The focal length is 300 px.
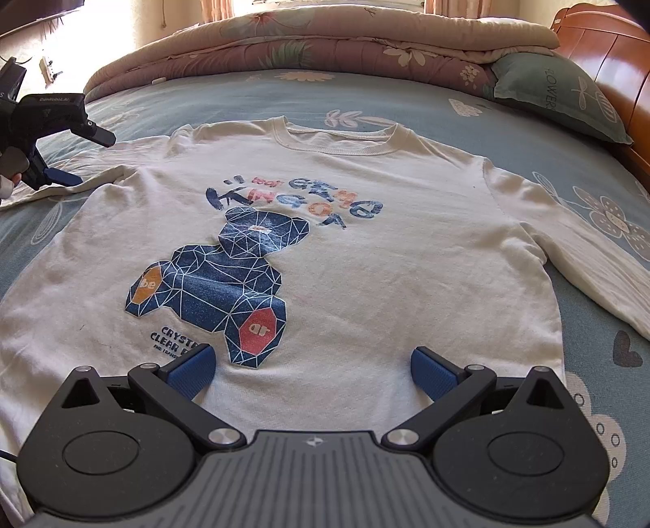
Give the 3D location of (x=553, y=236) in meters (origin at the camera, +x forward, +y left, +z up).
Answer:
(0.205, -0.212, 0.038)

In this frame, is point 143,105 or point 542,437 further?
point 143,105

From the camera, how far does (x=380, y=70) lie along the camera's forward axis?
681 millimetres

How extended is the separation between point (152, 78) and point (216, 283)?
114.9 centimetres

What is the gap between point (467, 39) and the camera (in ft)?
1.838

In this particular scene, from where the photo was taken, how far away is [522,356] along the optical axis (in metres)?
0.138

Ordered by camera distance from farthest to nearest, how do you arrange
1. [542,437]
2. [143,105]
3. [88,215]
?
1. [143,105]
2. [88,215]
3. [542,437]

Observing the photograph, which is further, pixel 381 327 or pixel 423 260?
pixel 423 260

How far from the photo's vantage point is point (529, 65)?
1.543ft

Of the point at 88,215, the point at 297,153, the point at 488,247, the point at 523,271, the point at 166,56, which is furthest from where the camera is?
the point at 166,56

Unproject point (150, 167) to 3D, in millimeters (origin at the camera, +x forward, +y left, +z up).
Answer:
(287, 184, 124)

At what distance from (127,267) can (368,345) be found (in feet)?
0.557

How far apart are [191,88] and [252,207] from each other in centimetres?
64.7

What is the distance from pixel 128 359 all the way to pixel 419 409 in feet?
0.499

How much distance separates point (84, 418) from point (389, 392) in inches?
4.83

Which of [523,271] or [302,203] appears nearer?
[523,271]

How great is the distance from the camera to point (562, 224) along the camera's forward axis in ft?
0.735

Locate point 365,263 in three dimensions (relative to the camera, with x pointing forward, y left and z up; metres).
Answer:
(0.187, -0.032, 0.010)

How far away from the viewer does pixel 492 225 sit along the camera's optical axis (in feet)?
0.676

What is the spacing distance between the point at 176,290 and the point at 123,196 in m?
0.161

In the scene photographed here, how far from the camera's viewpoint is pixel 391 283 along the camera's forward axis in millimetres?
176

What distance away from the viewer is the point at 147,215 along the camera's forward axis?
0.760ft

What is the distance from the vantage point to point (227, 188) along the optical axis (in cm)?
25.5
